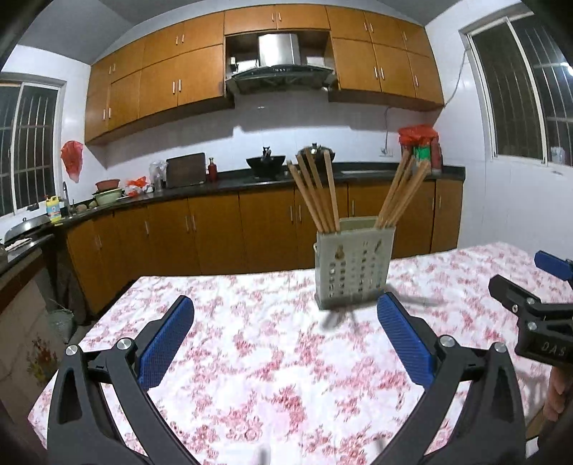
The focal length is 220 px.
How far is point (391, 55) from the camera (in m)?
1.36
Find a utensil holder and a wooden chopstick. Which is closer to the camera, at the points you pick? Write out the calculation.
Utensil holder: pixel (351, 259), depth: about 34.6 cm
Wooden chopstick: pixel (315, 217), depth: about 31.0 cm
Comparison: 31.0 < 34.6
Closer to the camera: wooden chopstick
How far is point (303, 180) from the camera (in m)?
0.28
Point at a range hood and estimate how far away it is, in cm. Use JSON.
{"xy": [279, 70], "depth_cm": 135.4}
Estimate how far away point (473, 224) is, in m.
1.44
